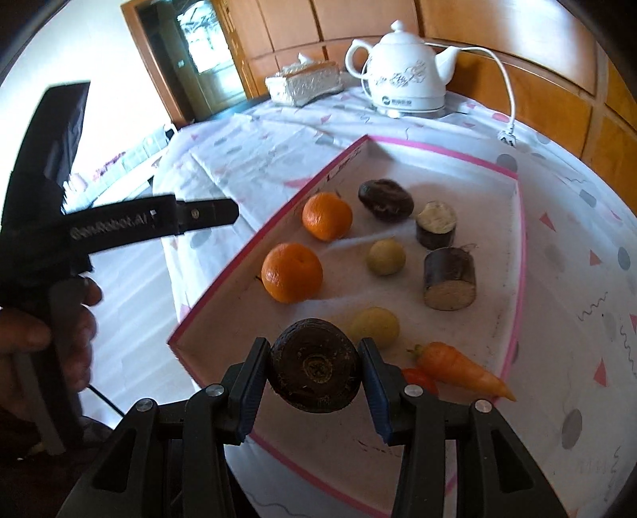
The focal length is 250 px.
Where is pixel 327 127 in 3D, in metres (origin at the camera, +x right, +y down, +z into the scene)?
(0.023, -0.251, 0.353)

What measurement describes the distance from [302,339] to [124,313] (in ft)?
4.237

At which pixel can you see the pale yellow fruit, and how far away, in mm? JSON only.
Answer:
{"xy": [375, 326], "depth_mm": 131}

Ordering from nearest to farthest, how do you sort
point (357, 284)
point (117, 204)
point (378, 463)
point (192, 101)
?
point (117, 204)
point (378, 463)
point (357, 284)
point (192, 101)

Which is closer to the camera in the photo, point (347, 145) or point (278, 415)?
point (278, 415)

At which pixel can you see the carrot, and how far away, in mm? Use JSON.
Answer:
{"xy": [457, 368], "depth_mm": 103}

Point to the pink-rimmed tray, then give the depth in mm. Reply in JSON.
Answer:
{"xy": [522, 255], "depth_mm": 126}

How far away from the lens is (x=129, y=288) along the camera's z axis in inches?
41.64

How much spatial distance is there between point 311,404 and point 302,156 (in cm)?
31.4

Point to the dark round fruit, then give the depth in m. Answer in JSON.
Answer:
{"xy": [315, 365], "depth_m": 0.100}

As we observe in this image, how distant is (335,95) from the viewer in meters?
0.500

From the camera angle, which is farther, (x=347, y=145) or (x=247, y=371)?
(x=347, y=145)

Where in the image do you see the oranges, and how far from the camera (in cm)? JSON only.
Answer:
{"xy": [291, 271], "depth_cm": 14.9}

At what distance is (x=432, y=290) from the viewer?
0.132m

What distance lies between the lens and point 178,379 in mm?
730

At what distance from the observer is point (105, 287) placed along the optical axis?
113.0 cm

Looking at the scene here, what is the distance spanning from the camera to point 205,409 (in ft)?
0.210

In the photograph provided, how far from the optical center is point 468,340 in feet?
0.430

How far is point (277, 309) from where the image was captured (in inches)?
6.90

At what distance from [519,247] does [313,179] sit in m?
0.186

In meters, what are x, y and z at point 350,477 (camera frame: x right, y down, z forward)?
(0.021, 0.111, 0.102)

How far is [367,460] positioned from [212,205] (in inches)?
6.87
